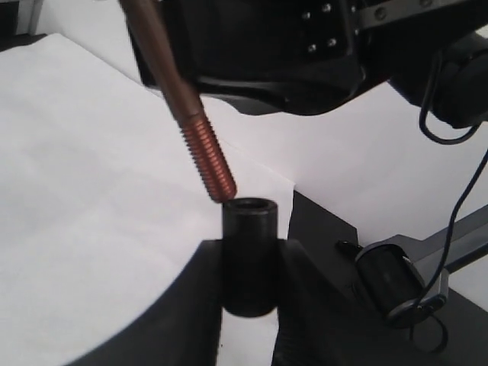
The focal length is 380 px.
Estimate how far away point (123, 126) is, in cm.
68.1
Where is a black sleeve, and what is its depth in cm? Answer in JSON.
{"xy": [249, 255], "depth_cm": 10.5}
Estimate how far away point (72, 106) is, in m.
0.65
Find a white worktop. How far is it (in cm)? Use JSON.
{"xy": [85, 191], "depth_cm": 52.4}
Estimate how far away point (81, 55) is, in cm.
78.9
